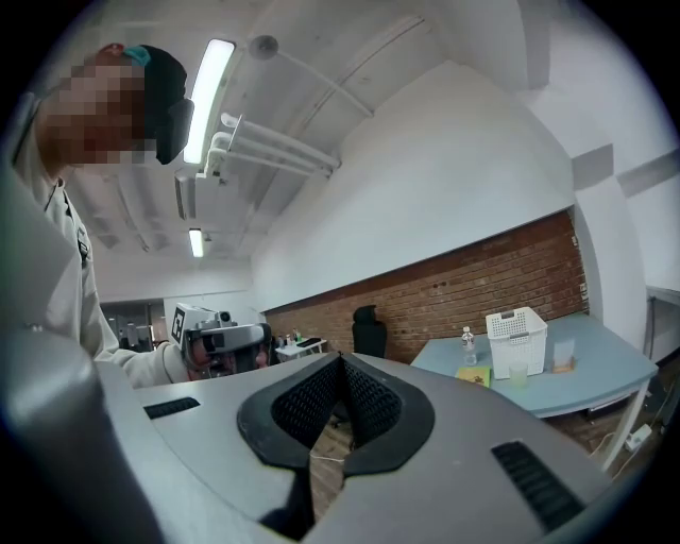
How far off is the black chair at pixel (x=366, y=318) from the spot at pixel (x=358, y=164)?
5.2 ft
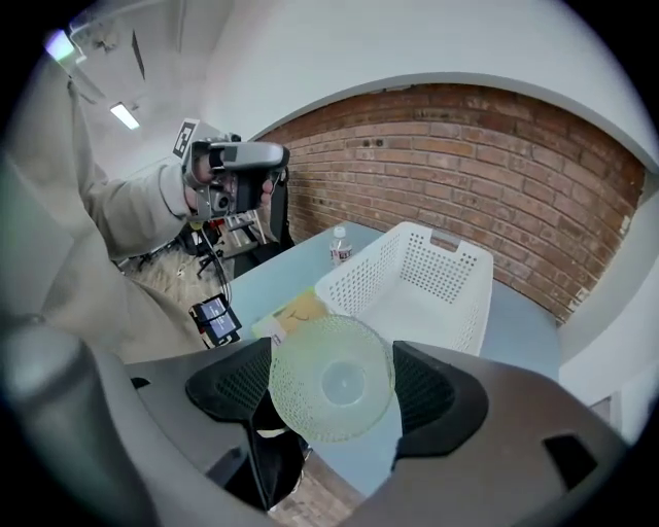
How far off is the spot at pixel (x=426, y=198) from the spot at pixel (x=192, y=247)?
8.0 ft
